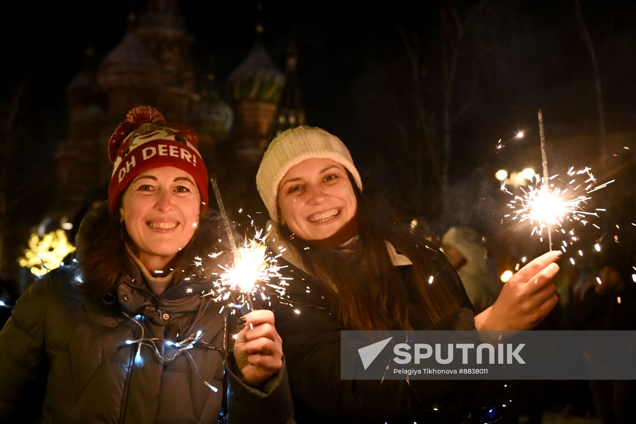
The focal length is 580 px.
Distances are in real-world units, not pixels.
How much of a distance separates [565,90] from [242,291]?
14.3 meters

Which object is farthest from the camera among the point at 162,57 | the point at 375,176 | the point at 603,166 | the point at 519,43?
the point at 162,57

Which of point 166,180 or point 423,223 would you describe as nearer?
point 166,180

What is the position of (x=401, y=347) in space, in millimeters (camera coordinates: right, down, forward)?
(365, 592, 2510)

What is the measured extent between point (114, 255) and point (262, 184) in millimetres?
840

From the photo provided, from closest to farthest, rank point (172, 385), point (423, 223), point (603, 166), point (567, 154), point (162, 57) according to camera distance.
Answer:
point (172, 385) → point (423, 223) → point (603, 166) → point (567, 154) → point (162, 57)

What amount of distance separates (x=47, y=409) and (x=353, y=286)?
4.75 ft

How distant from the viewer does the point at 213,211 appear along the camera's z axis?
2980 millimetres

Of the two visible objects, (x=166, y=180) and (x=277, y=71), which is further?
(x=277, y=71)

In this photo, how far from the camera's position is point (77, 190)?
4194 cm

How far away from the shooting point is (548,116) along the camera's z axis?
15.6 metres

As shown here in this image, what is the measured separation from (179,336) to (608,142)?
12685mm

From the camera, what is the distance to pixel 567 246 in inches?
194

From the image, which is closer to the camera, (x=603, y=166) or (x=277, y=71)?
(x=603, y=166)

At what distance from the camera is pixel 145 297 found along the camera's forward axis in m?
2.60

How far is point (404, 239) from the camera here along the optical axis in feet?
9.95

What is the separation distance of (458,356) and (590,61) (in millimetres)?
12561

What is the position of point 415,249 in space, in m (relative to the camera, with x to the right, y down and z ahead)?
(0.51, 0.20, 2.99)

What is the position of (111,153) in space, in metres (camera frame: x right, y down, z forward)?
(-1.08, -0.31, 3.03)

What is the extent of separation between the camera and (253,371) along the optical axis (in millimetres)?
2340

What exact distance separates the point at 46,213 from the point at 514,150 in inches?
1662

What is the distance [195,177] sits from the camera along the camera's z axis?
2.81 metres

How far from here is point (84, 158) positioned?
1651 inches
